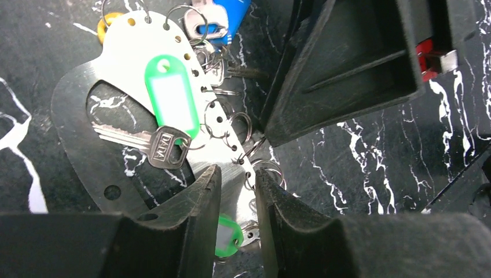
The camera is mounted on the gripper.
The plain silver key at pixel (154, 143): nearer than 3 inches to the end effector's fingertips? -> Yes.
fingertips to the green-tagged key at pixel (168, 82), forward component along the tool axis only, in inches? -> 1.1 inches.
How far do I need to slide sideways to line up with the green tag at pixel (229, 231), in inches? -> Left 0.2 inches.
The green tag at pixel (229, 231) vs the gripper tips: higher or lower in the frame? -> Lower.
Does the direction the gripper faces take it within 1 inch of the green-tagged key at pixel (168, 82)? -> No.
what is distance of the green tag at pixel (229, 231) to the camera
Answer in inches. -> 6.0 inches.
